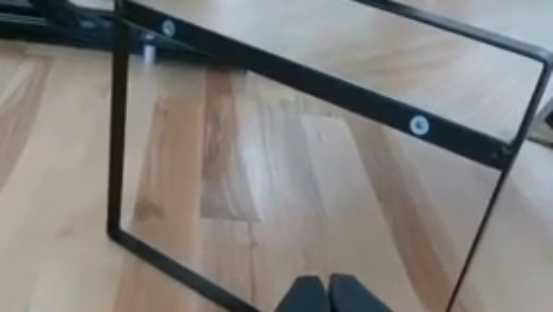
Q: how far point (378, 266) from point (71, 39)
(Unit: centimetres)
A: 41.9 cm
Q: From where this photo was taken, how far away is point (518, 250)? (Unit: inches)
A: 17.5 in
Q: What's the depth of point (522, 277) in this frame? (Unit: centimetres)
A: 41.4 cm
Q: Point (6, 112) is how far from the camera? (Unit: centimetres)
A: 50.6 cm
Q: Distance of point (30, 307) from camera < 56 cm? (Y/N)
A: Y
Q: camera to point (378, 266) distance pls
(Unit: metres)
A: 0.401 m
